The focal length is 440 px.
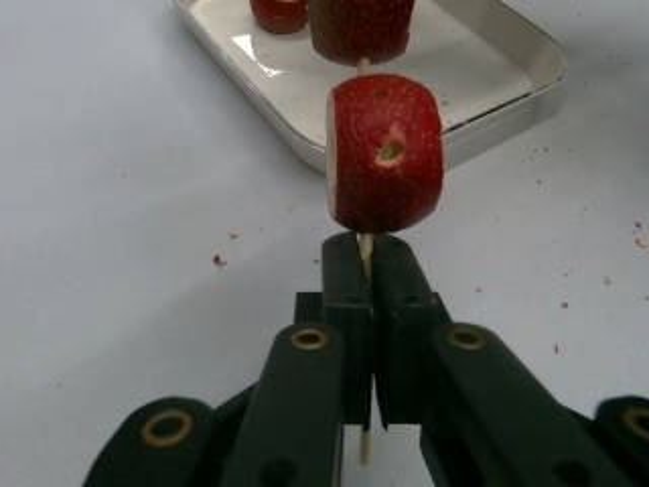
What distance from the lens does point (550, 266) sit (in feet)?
0.523

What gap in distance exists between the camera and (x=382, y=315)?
7.9 centimetres

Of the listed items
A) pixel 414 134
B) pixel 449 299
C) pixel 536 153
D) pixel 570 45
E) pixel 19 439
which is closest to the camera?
pixel 414 134

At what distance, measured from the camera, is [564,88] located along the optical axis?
22.5 centimetres

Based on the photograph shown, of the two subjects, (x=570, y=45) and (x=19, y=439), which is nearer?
(x=19, y=439)

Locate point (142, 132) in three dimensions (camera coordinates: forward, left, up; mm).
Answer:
(166, 69, 42)

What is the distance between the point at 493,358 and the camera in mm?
65

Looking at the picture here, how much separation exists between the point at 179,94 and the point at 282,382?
0.506ft

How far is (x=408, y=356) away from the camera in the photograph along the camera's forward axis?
7.5 cm

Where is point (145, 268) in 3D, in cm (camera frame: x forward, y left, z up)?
(13.5, 5.5, -0.8)

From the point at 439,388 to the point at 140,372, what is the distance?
0.085 metres

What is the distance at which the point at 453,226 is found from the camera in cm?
16.3

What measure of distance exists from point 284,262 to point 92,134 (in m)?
0.089

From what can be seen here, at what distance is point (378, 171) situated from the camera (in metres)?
0.077

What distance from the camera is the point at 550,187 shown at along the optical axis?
0.598 ft

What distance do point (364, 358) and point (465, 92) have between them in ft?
0.548

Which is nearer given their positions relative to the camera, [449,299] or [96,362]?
[96,362]

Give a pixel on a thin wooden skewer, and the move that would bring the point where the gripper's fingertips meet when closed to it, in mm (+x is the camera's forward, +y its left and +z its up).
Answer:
(364, 250), offset (-21, -1, 6)
